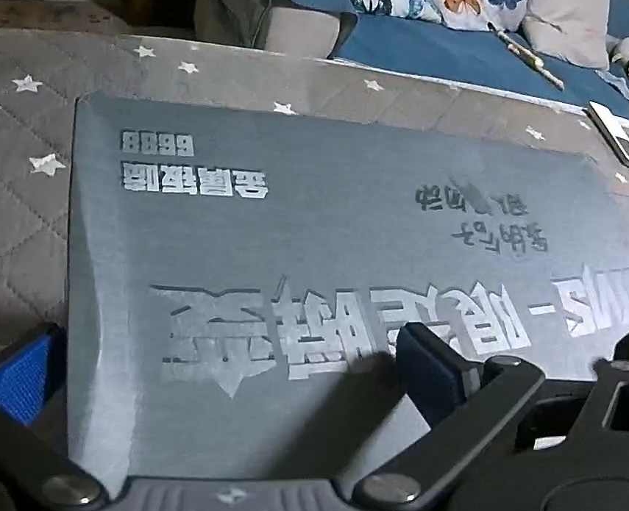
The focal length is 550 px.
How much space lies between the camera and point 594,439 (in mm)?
71

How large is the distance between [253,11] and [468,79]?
700 mm

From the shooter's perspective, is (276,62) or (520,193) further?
(276,62)

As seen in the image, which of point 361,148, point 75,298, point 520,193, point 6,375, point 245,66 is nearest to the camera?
point 6,375

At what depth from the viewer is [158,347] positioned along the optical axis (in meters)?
0.126

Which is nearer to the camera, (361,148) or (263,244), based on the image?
(263,244)

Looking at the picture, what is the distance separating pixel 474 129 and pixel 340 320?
0.530m

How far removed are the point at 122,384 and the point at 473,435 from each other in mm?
78

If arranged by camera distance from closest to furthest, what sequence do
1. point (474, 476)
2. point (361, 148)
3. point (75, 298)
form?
point (474, 476), point (75, 298), point (361, 148)

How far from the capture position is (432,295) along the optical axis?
16.8 cm

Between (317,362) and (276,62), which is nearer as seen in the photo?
(317,362)

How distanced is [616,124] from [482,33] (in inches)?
55.87

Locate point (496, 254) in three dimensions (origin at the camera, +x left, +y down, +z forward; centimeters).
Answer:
(-6.5, 0.0, 18.9)

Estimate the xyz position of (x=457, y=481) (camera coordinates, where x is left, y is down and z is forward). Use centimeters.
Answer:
(-2.0, 3.1, 6.8)

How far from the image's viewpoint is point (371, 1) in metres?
1.734

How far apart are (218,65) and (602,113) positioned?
0.631 metres

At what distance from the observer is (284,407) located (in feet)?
0.428

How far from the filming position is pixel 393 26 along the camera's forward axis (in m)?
1.713

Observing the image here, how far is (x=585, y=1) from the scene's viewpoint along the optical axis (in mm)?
2213

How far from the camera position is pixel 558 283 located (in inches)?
7.64

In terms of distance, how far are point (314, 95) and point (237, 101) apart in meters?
0.093

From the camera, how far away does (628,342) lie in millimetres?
188

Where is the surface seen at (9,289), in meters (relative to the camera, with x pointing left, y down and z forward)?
(0.182, 0.024, 0.293)
